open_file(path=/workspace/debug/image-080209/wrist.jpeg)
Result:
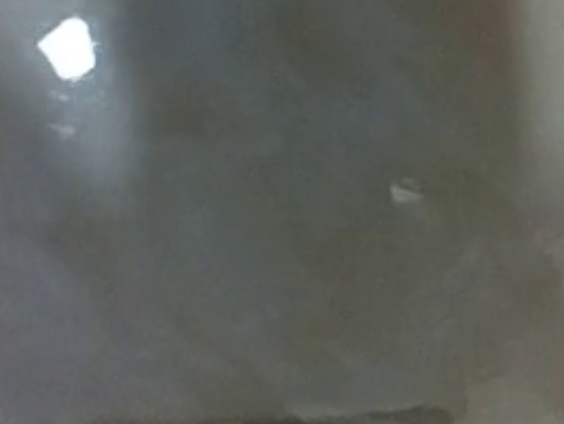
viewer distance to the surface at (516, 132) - 9.0 centimeters.
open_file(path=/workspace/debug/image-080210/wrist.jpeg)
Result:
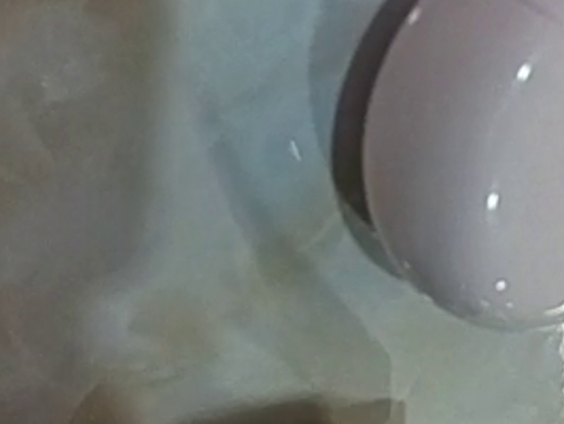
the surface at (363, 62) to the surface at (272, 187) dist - 1.7 centimeters.
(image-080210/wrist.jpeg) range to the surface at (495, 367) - 11.2 centimeters.
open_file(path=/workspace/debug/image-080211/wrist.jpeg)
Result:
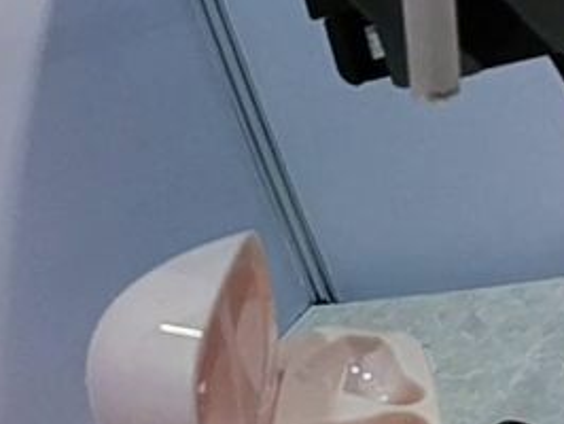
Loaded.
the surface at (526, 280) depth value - 97.7 centimeters.
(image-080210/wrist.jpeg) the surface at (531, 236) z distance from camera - 7.1 centimeters.
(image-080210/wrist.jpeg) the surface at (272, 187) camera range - 7.9 centimeters.
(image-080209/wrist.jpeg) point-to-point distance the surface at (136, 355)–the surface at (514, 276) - 5.3 centimeters.
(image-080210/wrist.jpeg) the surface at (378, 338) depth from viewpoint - 9.7 centimeters.
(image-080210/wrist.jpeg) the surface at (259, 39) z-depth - 7.0 centimeters.
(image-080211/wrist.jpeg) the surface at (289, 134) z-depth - 109.4 centimeters.
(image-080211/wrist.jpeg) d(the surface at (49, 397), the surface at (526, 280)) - 64.6 centimeters.
